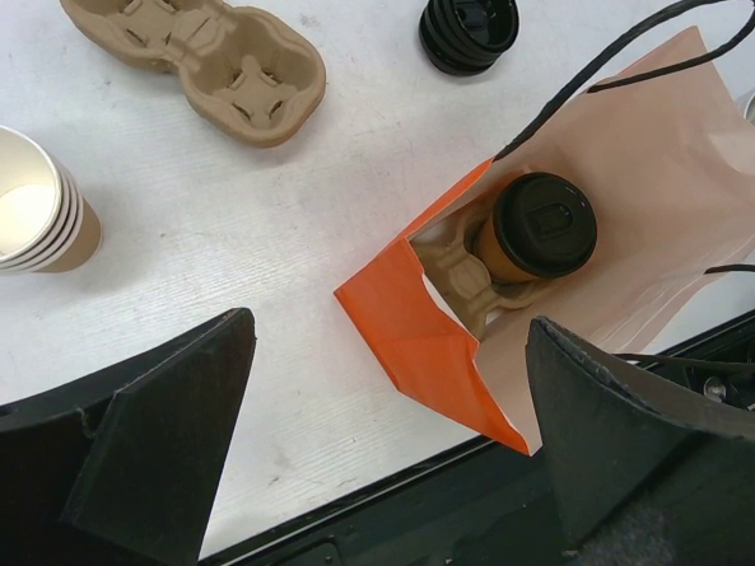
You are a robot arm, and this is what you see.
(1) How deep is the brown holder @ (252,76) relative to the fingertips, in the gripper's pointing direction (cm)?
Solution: 33.5 centimetres.
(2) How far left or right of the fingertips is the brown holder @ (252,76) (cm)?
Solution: Left: 13.8 centimetres.
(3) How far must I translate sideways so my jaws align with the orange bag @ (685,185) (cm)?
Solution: Right: 18.0 centimetres.
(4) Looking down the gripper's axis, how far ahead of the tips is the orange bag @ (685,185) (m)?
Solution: 0.159 metres.
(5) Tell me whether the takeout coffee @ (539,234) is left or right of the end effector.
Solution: Right.
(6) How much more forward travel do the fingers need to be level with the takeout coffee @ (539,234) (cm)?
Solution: 18.3 centimetres.
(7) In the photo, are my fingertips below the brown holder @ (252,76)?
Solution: Yes.
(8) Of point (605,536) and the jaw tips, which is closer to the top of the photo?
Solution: The jaw tips.
